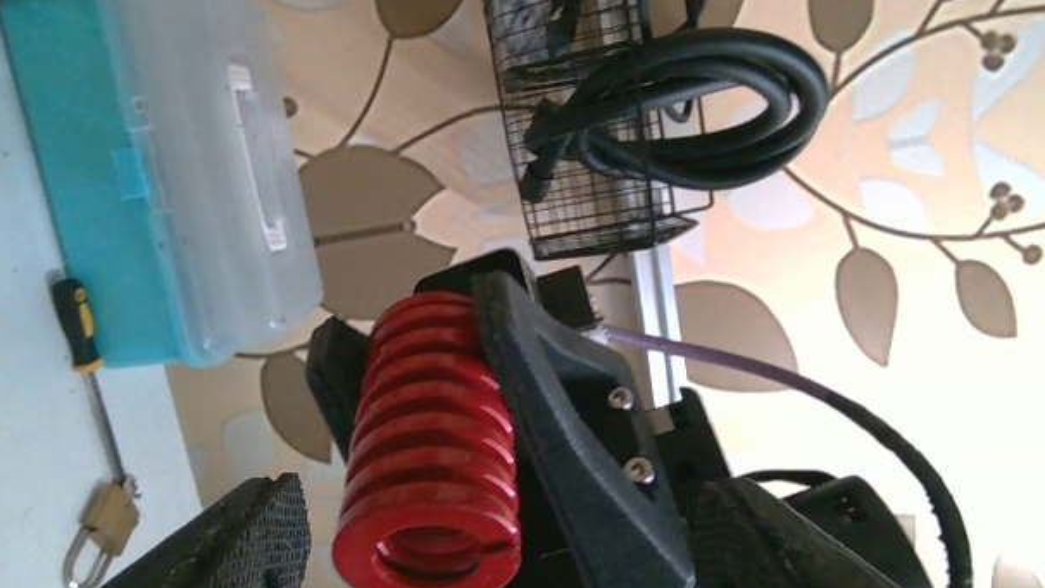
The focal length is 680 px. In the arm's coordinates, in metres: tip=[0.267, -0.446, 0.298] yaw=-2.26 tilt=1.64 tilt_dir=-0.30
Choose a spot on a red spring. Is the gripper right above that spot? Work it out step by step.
Red spring: pixel (430, 514)
Going straight down, the gripper lands at: (467, 524)
Offset right in the image ~ -0.002 m
Offset up in the image ~ 0.001 m
Image right, in the arm's axes = (cos(yaw), sin(yaw)) = (cos(-2.26), sin(-2.26)) = (-0.636, -0.772)
Image up, in the arm's axes = (-sin(yaw), cos(yaw)) = (0.772, -0.636)
Move = offset right * image right + offset up * image up = -0.002 * (-0.636, -0.772) + 0.001 * (0.772, -0.636) = (0.002, 0.001) m
Target = tip + move = (0.267, -0.446) + (0.002, 0.001) = (0.269, -0.445) m
Length of the move = sqrt(0.002**2 + 0.001**2) = 0.002 m
Lined up (within 0.02 m)? 0.002 < 0.02, so yes
